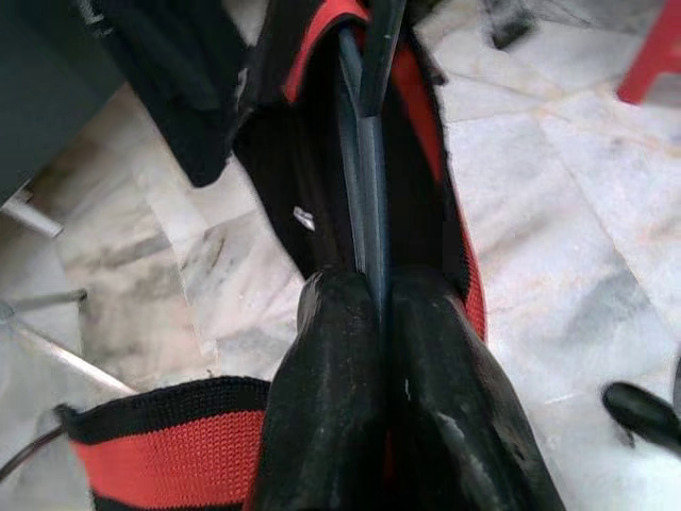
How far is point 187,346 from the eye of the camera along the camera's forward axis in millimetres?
1016

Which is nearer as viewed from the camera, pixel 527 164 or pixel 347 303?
pixel 347 303

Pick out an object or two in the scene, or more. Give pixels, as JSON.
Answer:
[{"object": "dark hanger", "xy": [366, 192]}]

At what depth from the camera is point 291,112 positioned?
0.493 feet

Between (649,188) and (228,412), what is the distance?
104.6 cm

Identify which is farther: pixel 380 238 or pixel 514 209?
pixel 514 209

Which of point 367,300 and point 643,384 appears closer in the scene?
point 367,300

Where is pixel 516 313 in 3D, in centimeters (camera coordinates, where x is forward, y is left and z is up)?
(85.8, -34.7, -11.9)

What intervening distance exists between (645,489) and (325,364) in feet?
2.765

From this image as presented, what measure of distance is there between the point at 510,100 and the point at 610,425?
2.580ft

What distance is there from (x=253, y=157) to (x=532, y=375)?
78.0 cm

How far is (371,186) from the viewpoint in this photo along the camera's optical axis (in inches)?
3.52

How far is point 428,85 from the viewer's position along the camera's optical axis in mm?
117

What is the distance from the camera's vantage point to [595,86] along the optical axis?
41.10 inches

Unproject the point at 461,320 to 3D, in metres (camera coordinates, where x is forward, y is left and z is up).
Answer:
(0.069, -0.019, -0.011)

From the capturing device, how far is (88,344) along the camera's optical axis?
1.110m

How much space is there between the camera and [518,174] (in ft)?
3.266

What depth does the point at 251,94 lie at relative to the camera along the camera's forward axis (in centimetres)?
15.4
